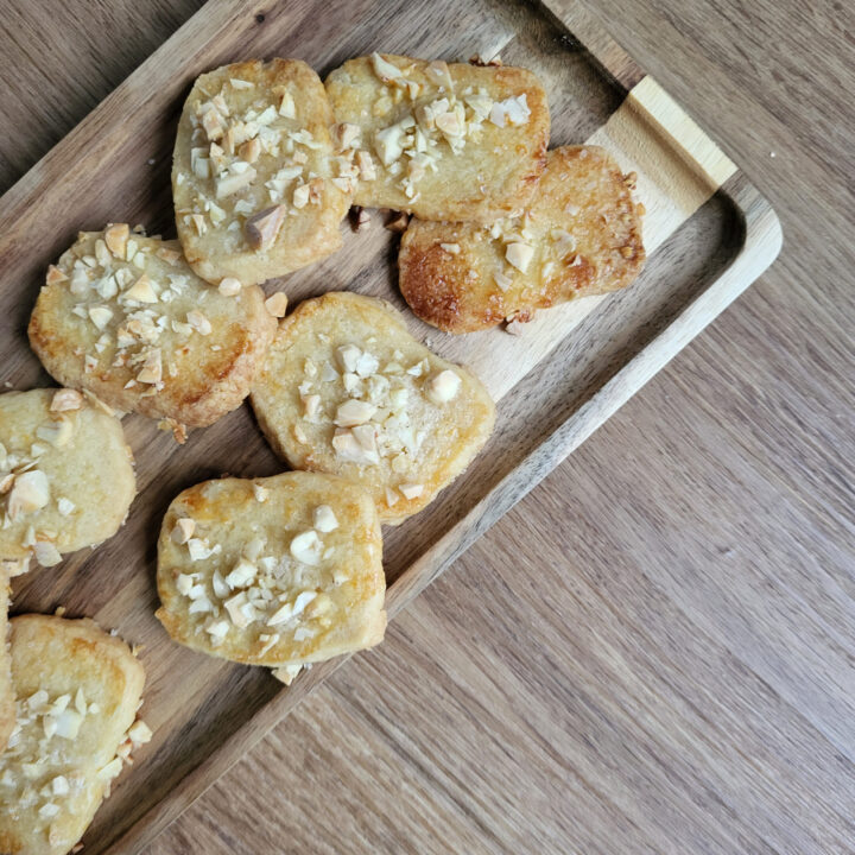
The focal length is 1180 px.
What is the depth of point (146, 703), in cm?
28.2
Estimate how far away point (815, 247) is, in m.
0.30
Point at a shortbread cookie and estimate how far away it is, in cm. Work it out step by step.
Pixel: (530, 248)
Edge pixels: (406, 301), (637, 203)
Size in pixels = sqrt((637 - 406)^2 + (301 - 203)^2) = 251 px
Physical size: about 5.9 cm
Depth = focal length * physical size / size in pixels = 1180 * 5.9 / 251 = 27.7 cm
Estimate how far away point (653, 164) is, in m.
0.28
